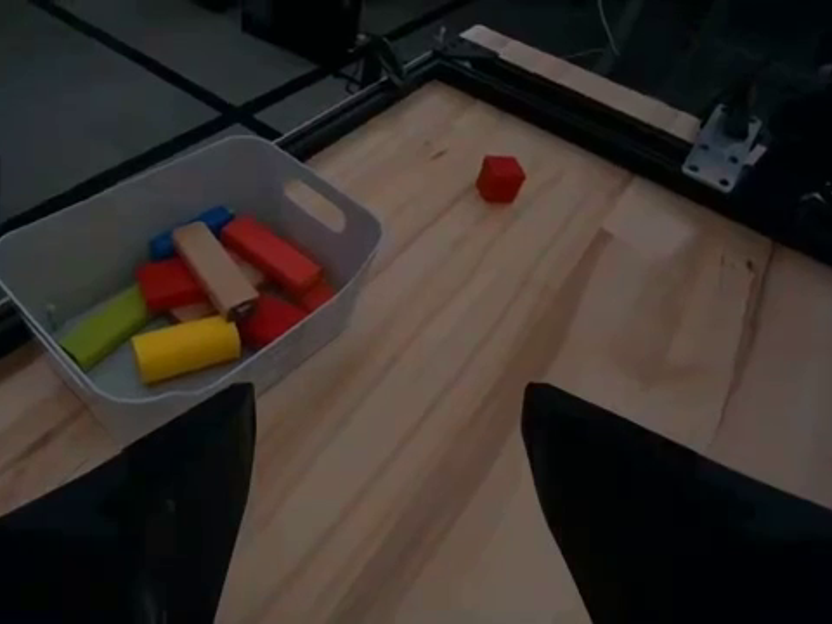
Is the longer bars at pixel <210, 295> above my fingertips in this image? Yes.
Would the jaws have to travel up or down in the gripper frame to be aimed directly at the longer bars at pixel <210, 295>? Move the gripper down.
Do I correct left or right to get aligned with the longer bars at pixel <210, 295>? I'd say left.
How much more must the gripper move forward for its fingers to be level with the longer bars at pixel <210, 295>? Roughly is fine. Around 9 in forward.
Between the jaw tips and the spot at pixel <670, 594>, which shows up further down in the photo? In the photo, the spot at pixel <670, 594> appears further down.
